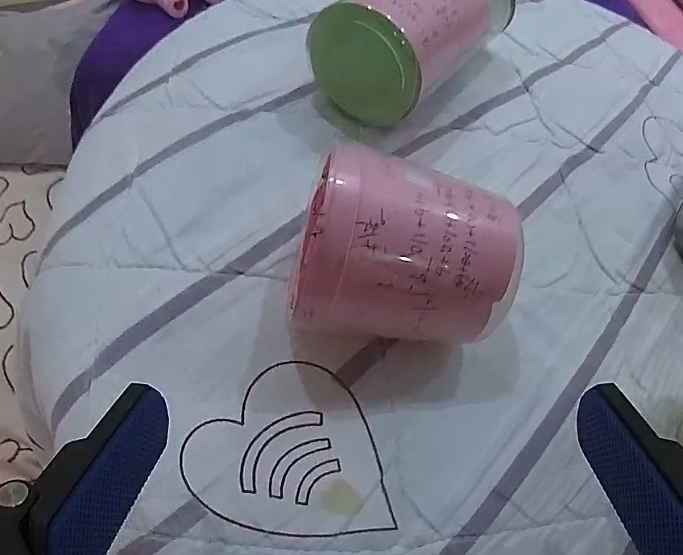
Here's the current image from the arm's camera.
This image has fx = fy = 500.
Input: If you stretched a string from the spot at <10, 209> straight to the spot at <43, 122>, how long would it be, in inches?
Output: 6.1 inches
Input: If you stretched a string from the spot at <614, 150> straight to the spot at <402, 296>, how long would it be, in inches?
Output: 8.3 inches
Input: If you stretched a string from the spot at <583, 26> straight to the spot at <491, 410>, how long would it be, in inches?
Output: 13.9 inches
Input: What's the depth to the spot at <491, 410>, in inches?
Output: 6.8 inches
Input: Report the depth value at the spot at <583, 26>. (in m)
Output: 0.351 meters
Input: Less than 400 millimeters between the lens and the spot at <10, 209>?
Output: no
